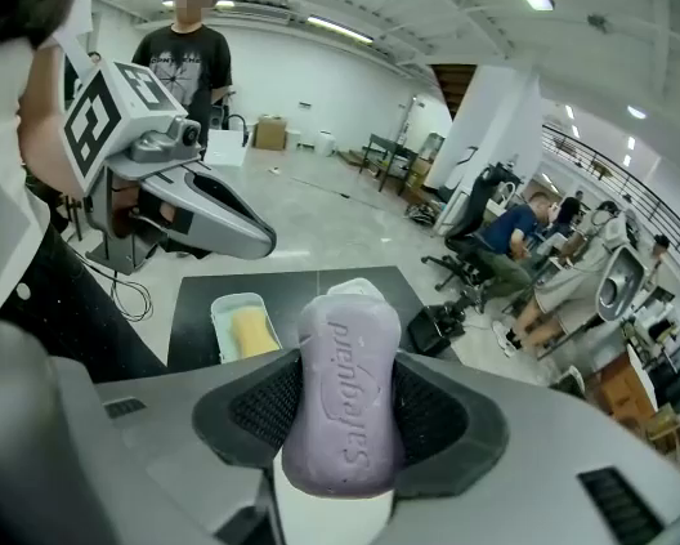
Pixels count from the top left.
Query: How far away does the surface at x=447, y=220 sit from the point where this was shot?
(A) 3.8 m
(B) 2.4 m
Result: (B) 2.4 m
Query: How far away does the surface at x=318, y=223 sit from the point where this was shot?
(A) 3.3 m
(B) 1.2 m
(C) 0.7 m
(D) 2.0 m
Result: (D) 2.0 m
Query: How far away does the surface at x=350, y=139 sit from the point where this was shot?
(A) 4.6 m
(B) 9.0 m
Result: (A) 4.6 m
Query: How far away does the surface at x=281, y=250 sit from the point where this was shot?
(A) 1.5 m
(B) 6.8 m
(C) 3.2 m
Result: (A) 1.5 m
